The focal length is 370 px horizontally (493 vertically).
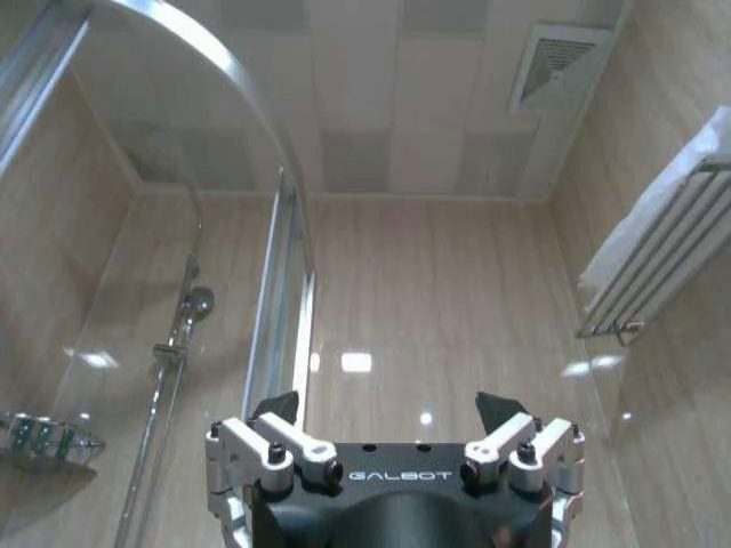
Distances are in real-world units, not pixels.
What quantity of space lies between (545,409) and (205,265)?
1.34m

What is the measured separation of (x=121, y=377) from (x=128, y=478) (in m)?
0.27

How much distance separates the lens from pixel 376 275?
1.48 metres

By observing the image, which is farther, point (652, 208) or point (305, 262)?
point (305, 262)

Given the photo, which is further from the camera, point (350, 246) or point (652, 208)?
point (350, 246)

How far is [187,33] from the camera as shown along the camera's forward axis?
852 mm

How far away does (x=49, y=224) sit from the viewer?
1206mm

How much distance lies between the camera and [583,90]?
1315 mm

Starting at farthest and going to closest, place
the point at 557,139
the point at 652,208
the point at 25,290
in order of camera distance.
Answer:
the point at 557,139 → the point at 25,290 → the point at 652,208

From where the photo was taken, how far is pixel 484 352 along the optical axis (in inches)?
54.03

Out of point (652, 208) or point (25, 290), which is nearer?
point (652, 208)

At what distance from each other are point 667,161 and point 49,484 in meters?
1.96

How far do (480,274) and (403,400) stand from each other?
0.52 meters

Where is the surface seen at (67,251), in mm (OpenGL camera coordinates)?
(-1047, 66, -1275)

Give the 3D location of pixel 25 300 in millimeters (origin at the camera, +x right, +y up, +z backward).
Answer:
(-1056, -55, -1129)

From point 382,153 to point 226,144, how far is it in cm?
60.4

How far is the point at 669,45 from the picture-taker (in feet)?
3.32

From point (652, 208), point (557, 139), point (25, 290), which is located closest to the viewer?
point (652, 208)

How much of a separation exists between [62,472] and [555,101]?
74.64 inches

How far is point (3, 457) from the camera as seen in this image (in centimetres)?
105.7

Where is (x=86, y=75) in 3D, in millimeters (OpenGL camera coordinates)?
(-966, 515, -1255)

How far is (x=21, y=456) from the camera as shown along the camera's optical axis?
3.484 ft

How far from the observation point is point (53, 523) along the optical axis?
1088 millimetres
